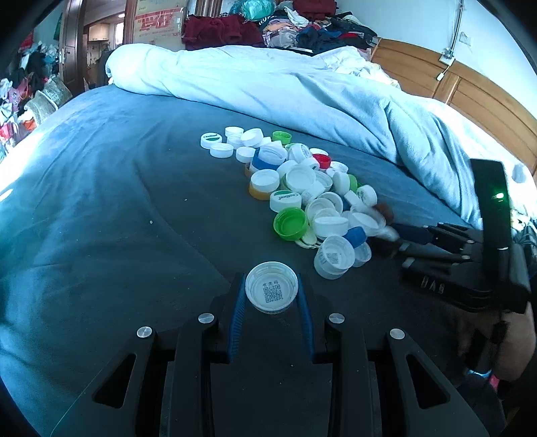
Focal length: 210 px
Estimate the white cap at <271, 285>'s real width, not how big it looks in the image. Reply in plain English.
Best guess: 0.029 m.
If you measured from the camera, would the dark blue bedsheet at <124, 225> or the wooden headboard be closer? Reply in plain English.
That's the dark blue bedsheet.
